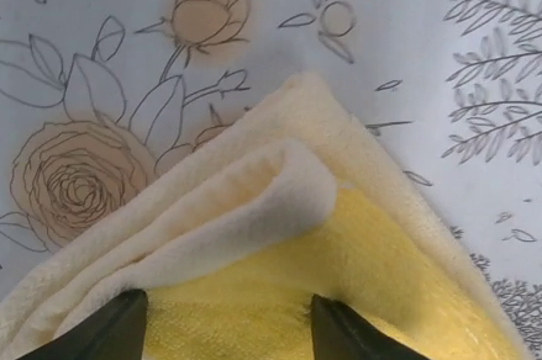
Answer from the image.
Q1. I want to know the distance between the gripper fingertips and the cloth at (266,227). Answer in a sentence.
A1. Right now, the cloth at (266,227) is 3.3cm from the gripper tips.

